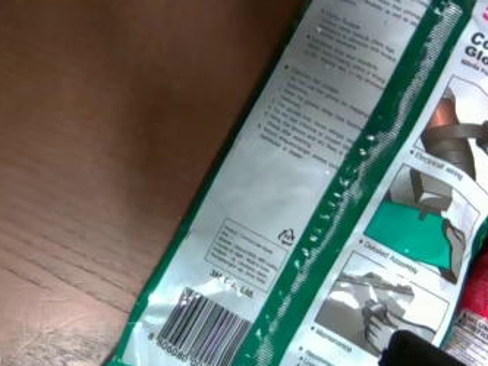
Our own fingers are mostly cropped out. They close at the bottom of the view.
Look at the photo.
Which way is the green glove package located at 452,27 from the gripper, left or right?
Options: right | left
right
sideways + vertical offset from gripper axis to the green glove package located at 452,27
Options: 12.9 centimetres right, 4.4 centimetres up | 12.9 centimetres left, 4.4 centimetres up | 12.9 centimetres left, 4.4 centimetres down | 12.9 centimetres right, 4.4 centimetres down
12.9 centimetres right, 4.4 centimetres up
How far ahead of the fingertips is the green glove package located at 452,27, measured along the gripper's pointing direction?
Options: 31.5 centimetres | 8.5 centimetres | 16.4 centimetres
16.4 centimetres
